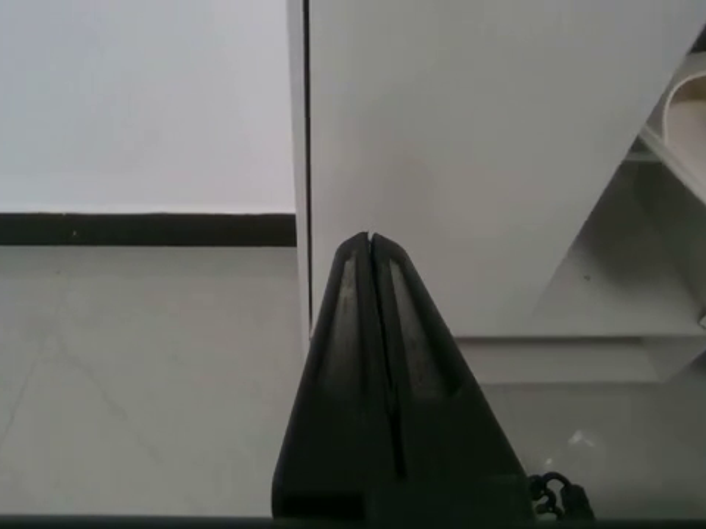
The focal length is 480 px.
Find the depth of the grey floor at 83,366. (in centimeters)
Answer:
57.2
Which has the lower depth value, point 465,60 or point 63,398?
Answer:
point 465,60
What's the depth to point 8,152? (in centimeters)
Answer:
57.0
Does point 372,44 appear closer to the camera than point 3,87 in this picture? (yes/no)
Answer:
Yes.
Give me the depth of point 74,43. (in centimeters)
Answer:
48.4
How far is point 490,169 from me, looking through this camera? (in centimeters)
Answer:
33.1
